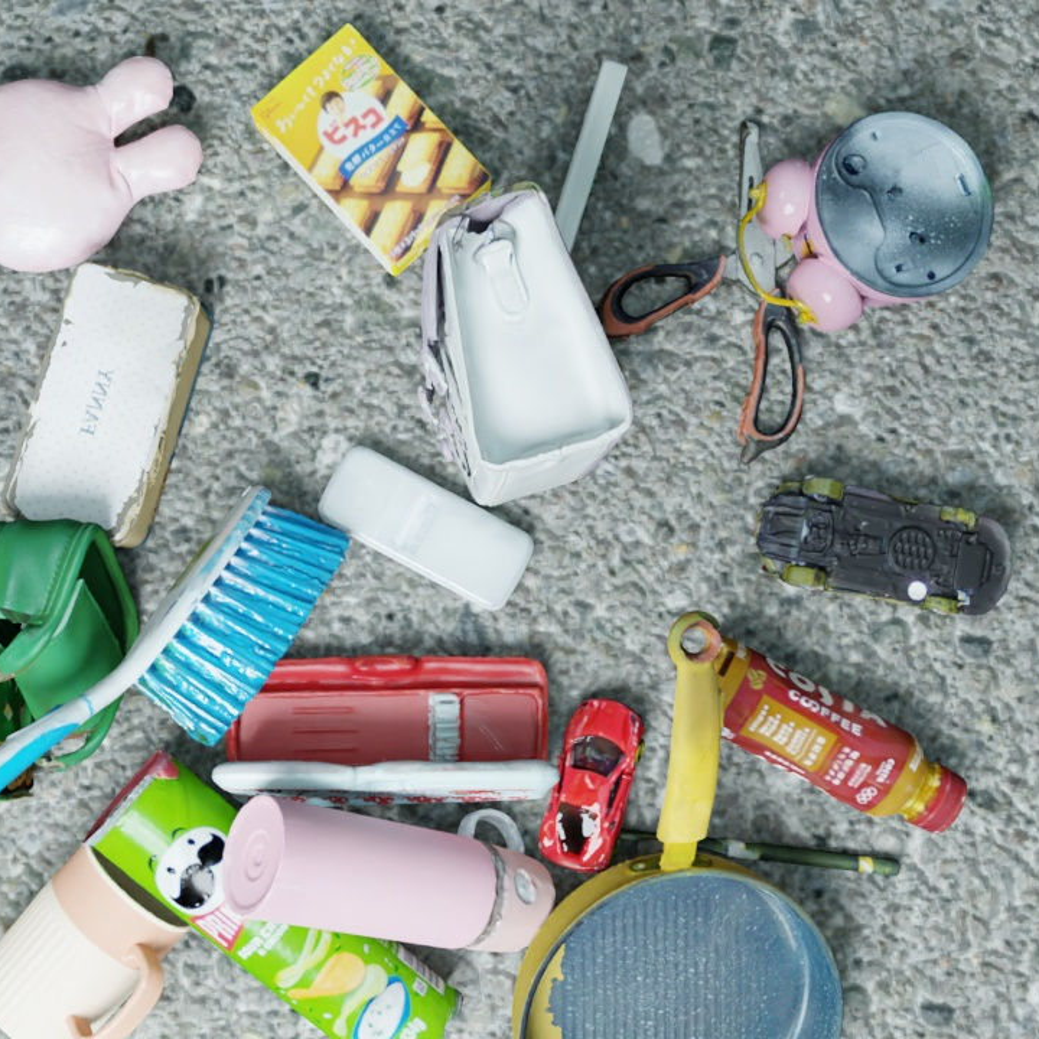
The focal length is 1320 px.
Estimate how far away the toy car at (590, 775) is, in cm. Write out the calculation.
Edges: (614, 700), (569, 869)
True size across the line of sight ≈ 10.8 cm
Size in pixels = √((614 − 569)² + (869 − 700)²) = 175 px
Distance = focal length × true size / size in pixels = 1320 × 10.8 / 175 = 81.5 cm
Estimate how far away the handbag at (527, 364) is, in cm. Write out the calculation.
Edges: (447, 212), (566, 483)
True size across the line of sight ≈ 17.0 cm
Size in pixels = √((566 − 447)² + (483 − 212)²) = 296 px
Distance = focal length × true size / size in pixels = 1320 × 17.0 / 296 = 75.8 cm
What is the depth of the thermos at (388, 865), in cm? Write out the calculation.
Edges: (222, 862), (553, 886)
True size across the line of sight ≈ 19.2 cm
Size in pixels = √((553 − 222)² + (886 − 862)²) = 332 px
Distance = focal length × true size / size in pixels = 1320 × 19.2 / 332 = 76.3 cm
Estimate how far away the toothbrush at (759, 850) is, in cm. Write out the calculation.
Edges: (619, 837), (900, 868)
True size across the line of sight ≈ 17.7 cm
Size in pixels = √((900 − 619)² + (868 − 837)²) = 283 px
Distance = focal length × true size / size in pixels = 1320 × 17.7 / 283 = 82.6 cm
